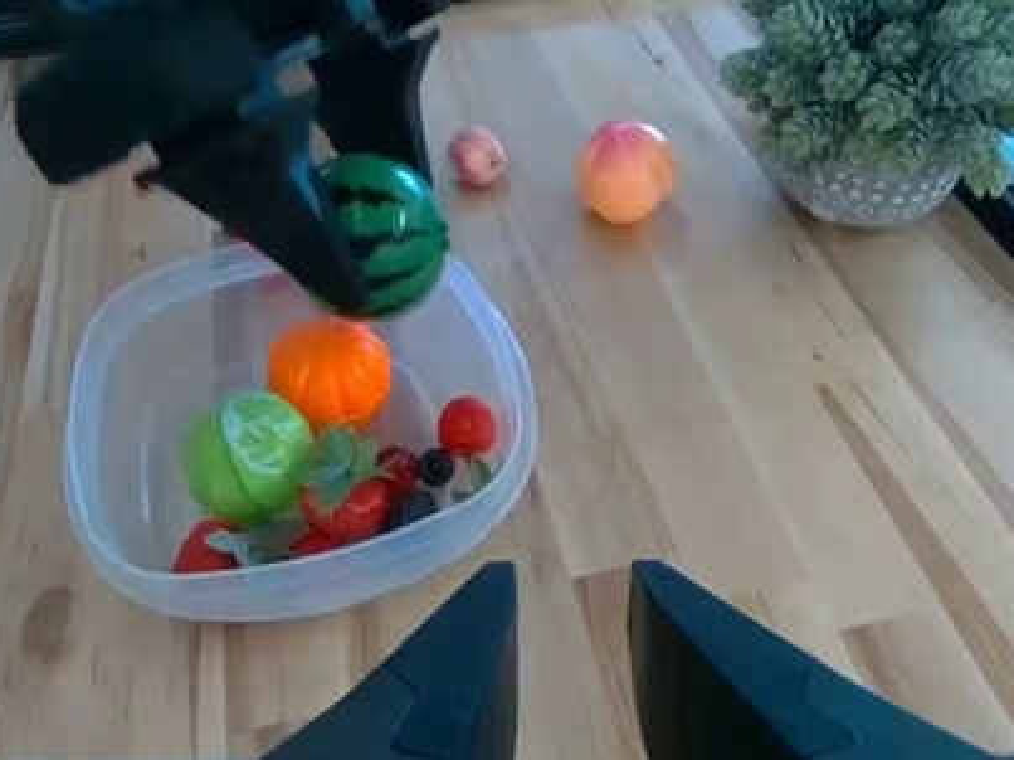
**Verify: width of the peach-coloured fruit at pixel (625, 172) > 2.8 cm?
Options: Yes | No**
Yes

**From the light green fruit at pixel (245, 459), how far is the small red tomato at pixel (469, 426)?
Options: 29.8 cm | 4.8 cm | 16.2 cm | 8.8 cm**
8.8 cm

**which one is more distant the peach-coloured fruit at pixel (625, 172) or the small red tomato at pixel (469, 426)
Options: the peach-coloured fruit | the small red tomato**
the peach-coloured fruit

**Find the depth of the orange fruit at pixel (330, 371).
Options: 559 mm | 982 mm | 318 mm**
318 mm

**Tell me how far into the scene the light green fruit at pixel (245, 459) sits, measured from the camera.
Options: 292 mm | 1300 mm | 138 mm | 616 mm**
292 mm

